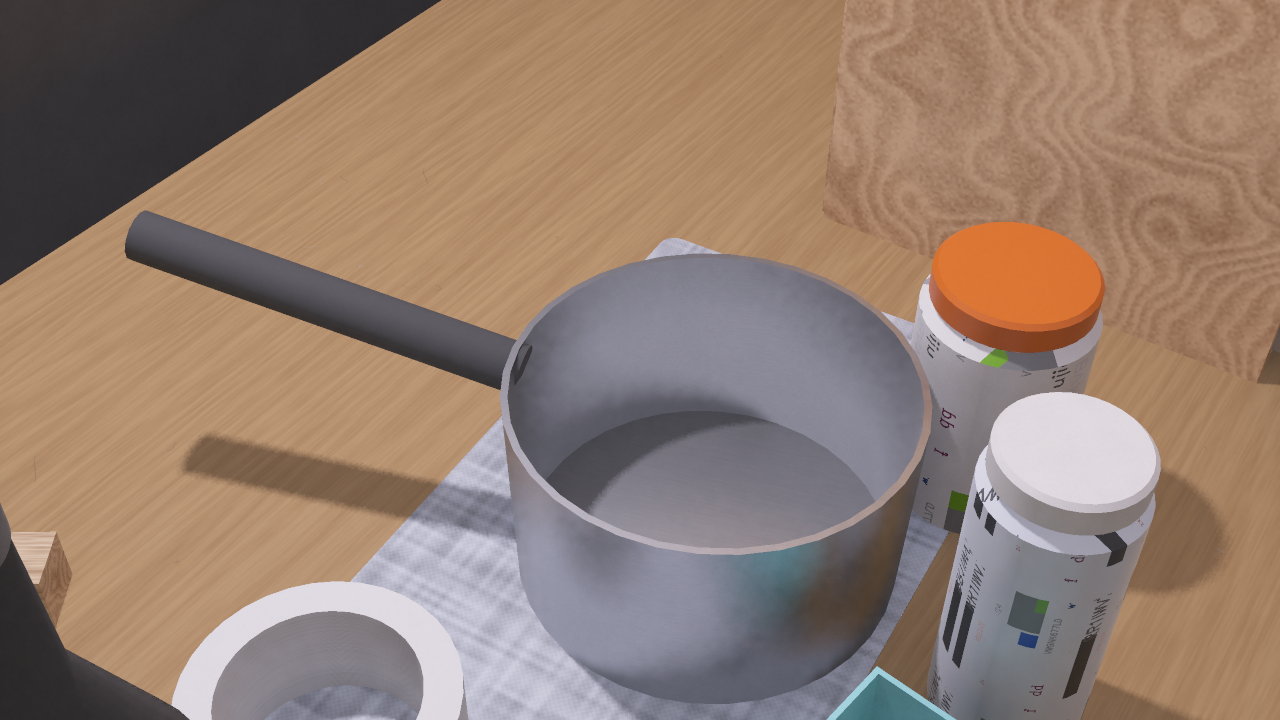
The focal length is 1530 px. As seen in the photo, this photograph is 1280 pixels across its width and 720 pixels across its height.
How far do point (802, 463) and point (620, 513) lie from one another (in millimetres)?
89

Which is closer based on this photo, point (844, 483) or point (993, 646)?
point (993, 646)

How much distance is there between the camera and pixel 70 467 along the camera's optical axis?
2.302 ft

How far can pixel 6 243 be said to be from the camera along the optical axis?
2.974 ft

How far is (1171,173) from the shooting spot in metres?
0.709

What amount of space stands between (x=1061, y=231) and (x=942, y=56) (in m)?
0.106

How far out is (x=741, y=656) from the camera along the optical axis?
0.587 m

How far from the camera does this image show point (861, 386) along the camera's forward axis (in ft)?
2.188

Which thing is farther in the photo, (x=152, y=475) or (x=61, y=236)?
(x=61, y=236)

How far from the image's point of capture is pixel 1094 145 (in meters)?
0.723

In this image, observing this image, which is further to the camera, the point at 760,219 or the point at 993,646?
the point at 760,219

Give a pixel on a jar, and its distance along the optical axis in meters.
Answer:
(997, 343), 0.596 meters

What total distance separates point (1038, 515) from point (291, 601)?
0.280m

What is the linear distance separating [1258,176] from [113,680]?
54.2cm

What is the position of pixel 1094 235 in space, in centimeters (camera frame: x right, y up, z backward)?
(22.3, 6.1, -75.2)

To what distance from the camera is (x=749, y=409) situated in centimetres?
72.0

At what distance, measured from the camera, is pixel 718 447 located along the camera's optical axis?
70.7 centimetres

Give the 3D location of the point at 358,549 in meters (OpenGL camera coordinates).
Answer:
(-0.123, -0.083, -0.667)
